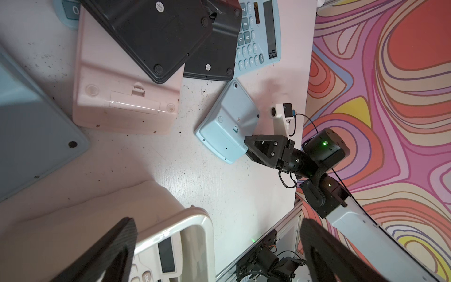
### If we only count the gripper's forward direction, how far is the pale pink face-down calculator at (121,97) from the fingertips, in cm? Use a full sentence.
The approach-axis offset between the TCP and the pale pink face-down calculator at (121,97) is 12.7 centimeters.

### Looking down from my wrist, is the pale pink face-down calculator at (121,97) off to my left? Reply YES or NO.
YES

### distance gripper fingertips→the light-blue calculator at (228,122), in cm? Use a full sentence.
The gap from the gripper tips to the light-blue calculator at (228,122) is around 24.3 centimeters.

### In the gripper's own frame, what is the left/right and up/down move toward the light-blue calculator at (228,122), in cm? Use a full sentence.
The in-plane displacement from the gripper axis to the light-blue calculator at (228,122) amounts to 0.4 centimeters to the right and 3.0 centimeters down.

